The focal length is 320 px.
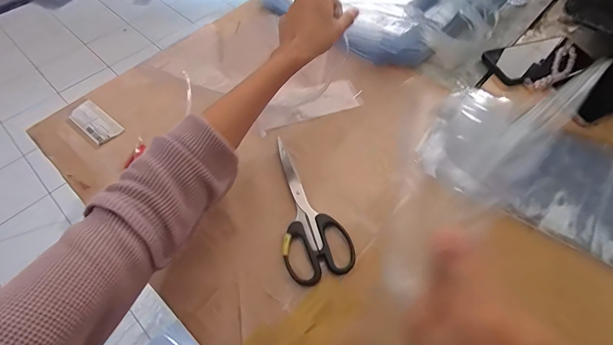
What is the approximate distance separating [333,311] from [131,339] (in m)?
1.051

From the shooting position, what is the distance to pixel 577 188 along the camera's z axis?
37.9cm

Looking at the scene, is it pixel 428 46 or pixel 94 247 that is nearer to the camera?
pixel 94 247

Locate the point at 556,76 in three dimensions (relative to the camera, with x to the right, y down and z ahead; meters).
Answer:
(0.372, -0.143, 0.479)

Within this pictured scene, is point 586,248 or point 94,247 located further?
point 586,248

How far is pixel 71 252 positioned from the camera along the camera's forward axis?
0.228m

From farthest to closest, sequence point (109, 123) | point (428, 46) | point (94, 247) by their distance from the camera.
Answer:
1. point (428, 46)
2. point (109, 123)
3. point (94, 247)

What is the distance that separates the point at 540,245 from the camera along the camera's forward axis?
0.339 metres

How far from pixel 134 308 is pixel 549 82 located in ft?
4.315

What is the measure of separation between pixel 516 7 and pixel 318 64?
436 millimetres

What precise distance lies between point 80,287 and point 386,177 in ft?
1.027

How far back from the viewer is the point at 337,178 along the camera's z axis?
40.3 cm

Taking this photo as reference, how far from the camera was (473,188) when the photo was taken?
37.3 centimetres

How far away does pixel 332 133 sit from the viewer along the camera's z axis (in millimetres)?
443

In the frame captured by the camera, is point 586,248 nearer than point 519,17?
Yes

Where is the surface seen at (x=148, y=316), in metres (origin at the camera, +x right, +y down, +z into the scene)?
(-0.544, 0.496, 1.108)

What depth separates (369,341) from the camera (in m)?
0.295

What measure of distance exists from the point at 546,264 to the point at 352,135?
0.256 metres

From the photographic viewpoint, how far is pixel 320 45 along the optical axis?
36.9 cm

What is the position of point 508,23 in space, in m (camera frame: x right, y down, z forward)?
(0.370, -0.275, 0.592)

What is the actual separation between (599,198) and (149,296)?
1.273 metres

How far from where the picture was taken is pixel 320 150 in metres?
0.430

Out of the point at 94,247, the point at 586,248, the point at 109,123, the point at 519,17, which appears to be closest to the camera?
the point at 94,247
